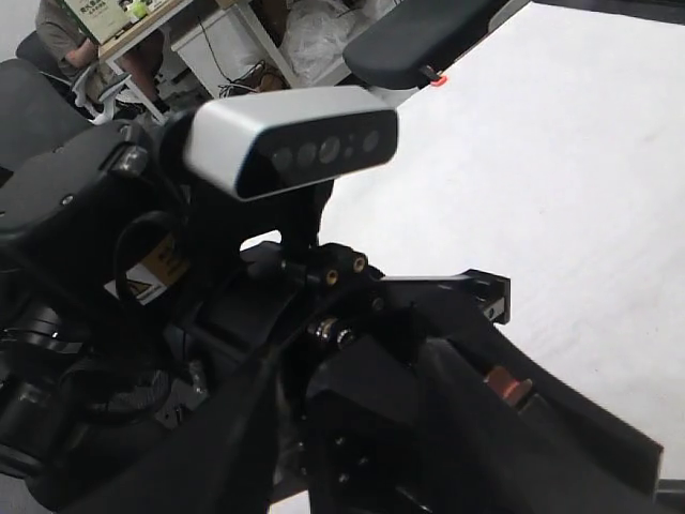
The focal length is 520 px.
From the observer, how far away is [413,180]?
53.5cm

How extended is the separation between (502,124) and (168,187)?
0.437m

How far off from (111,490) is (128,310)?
9.3 cm

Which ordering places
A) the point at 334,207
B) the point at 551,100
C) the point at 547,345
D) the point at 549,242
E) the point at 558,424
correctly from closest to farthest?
1. the point at 558,424
2. the point at 547,345
3. the point at 549,242
4. the point at 551,100
5. the point at 334,207

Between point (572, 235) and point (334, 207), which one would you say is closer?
point (572, 235)

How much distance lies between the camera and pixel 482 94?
1.864 ft

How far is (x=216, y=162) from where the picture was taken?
0.431 ft

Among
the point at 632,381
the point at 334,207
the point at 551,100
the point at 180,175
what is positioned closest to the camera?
the point at 180,175

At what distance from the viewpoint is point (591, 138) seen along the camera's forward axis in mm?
451

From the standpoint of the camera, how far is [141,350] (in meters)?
0.162

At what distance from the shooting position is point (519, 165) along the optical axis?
0.473 m

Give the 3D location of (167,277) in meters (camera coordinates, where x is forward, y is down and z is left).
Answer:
(0.157, 0.014, 0.054)

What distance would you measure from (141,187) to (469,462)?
111 millimetres

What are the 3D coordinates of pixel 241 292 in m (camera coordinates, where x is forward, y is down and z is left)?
(0.159, 0.018, 0.033)

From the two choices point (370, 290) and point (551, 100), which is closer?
point (370, 290)

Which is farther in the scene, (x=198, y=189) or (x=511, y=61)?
(x=511, y=61)

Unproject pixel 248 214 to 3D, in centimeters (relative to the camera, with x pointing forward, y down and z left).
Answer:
(15.8, -0.5, 3.0)

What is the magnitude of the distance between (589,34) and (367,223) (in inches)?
11.71

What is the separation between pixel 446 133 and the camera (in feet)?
1.824

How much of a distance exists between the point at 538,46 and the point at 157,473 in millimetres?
595

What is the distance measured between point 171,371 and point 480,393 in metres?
0.108

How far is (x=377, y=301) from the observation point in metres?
0.147

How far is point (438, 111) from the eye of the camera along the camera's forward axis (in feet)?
1.939
